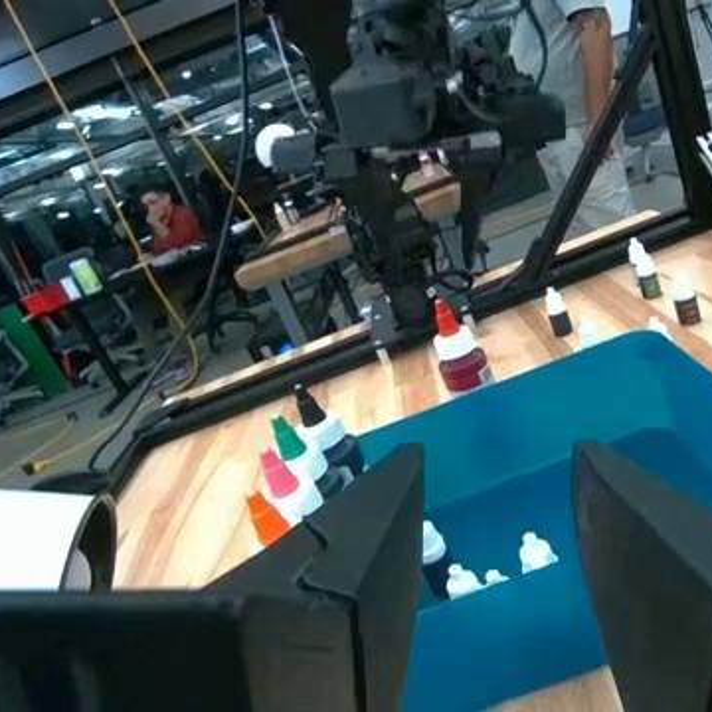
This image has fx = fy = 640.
closer to gripper tips (the blue tray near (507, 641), the small bottle near (463, 358)) - the blue tray
